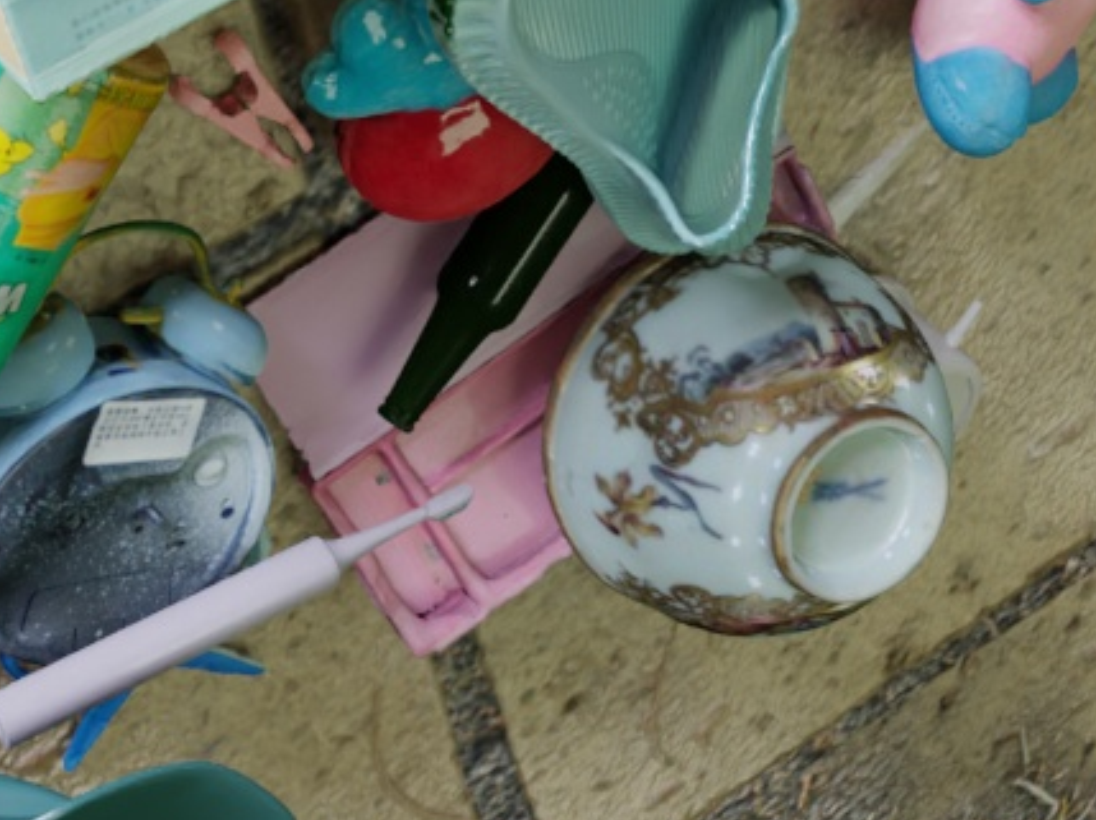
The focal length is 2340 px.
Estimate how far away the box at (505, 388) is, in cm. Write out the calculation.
Edges: (317, 505), (813, 174)
True span ≈ 22.6 cm
Span in the image = √((813 − 317)² + (505 − 174)²) = 596 px
Distance from the camera = focal length × true span ÷ span in the image = 2340 × 22.6 ÷ 596 = 88.7 cm
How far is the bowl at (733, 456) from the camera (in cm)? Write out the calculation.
Edges: (549, 403), (973, 403)
True span ≈ 15.6 cm
Span in the image = 973 − 549 = 424 px
Distance from the camera = focal length × true span ÷ span in the image = 2340 × 15.6 ÷ 424 = 86.1 cm
